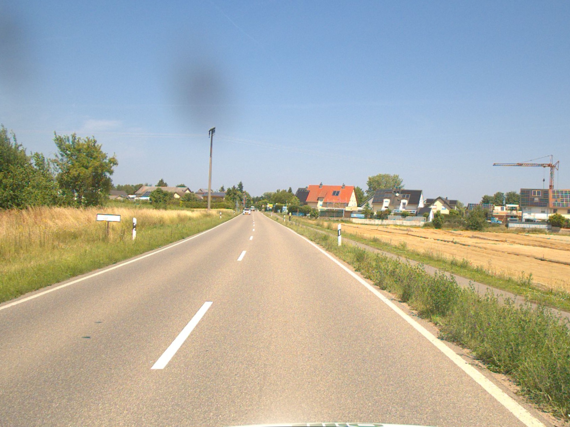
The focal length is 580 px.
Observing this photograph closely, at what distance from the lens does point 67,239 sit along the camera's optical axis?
25.6 meters

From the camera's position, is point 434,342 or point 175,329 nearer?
point 434,342

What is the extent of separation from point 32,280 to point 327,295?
5.51m

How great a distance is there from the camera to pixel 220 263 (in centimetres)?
1656

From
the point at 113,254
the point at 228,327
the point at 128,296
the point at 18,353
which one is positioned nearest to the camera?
the point at 18,353

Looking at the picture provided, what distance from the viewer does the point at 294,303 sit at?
957 cm

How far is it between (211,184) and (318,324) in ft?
239

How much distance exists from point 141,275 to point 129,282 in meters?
1.26

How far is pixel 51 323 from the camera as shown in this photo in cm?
768

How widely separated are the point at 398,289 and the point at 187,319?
455 cm

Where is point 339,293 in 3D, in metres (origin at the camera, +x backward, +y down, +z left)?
(-10.79, 1.43, -1.03)

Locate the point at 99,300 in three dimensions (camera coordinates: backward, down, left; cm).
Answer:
(-960, 137, 304)

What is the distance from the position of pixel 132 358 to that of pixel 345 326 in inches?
114

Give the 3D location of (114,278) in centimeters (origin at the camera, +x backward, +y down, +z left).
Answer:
(-1266, 135, 369)

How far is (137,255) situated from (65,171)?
25.0 m

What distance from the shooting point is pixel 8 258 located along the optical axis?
16.9m

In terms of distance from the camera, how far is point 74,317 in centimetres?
809

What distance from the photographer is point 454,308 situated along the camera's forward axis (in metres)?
8.27

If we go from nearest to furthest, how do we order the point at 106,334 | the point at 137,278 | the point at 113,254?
1. the point at 106,334
2. the point at 137,278
3. the point at 113,254

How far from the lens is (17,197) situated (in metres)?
32.2

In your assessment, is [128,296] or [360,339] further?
[128,296]

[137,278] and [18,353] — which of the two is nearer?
[18,353]

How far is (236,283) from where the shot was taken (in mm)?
12038
